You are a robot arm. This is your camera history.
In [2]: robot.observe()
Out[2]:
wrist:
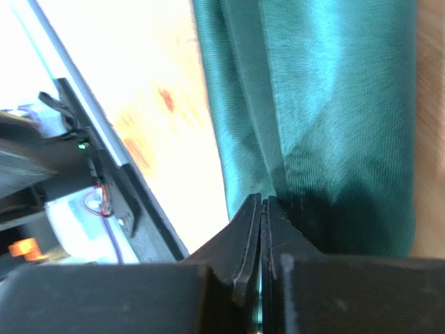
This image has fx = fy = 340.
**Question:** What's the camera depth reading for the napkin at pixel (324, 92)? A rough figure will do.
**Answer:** 107 millimeters

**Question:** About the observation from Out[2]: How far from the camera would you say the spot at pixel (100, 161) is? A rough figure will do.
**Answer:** 384 millimeters

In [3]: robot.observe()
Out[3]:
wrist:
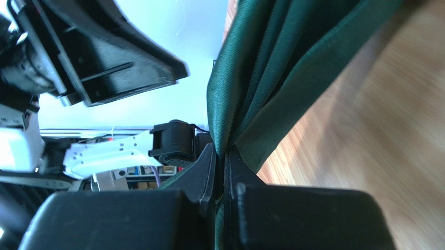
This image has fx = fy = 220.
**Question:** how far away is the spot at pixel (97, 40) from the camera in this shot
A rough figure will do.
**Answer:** 178 millimeters

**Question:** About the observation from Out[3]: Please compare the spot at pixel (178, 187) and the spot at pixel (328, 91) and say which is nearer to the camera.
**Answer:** the spot at pixel (178, 187)

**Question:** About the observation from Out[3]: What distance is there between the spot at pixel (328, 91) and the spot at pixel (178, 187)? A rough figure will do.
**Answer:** 150 millimeters

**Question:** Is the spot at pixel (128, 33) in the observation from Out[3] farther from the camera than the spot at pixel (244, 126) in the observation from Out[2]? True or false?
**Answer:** true

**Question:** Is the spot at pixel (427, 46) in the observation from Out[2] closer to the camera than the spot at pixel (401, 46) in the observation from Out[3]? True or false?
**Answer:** true

